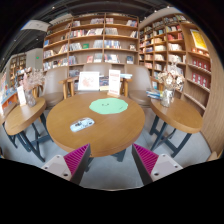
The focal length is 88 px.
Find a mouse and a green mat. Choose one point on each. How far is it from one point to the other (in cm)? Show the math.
Mouse: at (82, 125), depth ≈ 36.5 cm
Green mat: at (108, 105), depth ≈ 57.0 cm
Offset in the image plane ≈ 14.6 cm
Depth offset = 57.0 - 36.5 = 20.5 cm
Straight-line distance = √(offset in the image plane² + depth offset²) = √(14.6² + 20.5²) = 25.2 cm
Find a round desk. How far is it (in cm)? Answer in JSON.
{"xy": [110, 135], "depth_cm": 34.6}
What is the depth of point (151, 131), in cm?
102.5
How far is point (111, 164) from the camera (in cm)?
71.1
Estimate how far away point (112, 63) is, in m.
1.895
